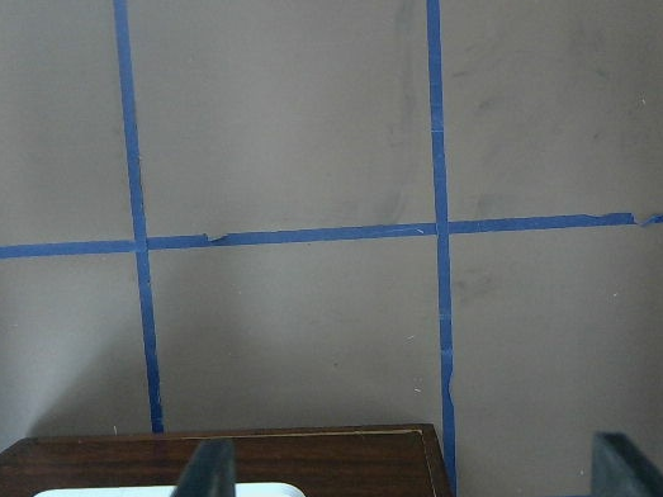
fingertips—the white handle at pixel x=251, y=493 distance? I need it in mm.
About 200 mm
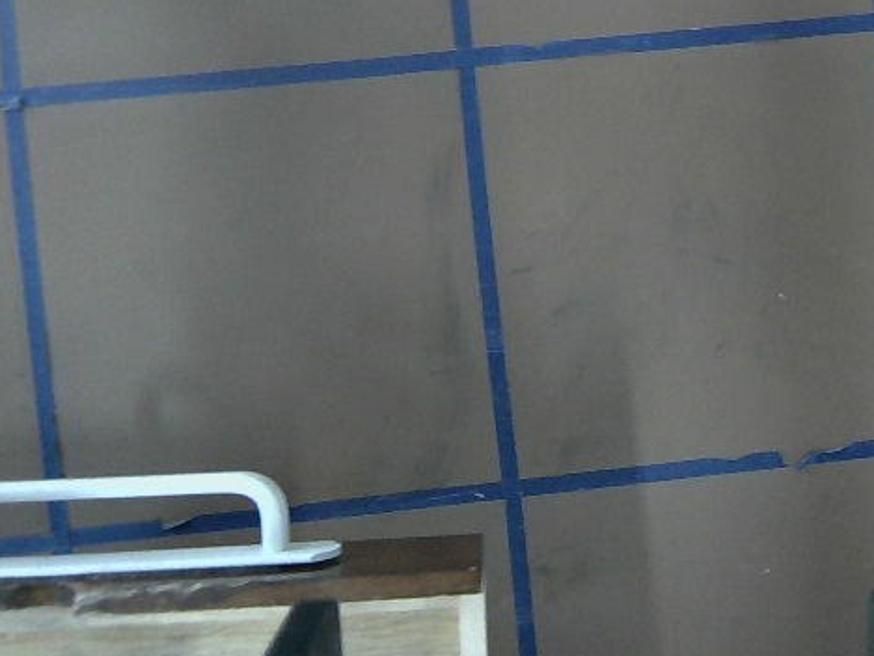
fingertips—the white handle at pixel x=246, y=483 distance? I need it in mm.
About 210 mm
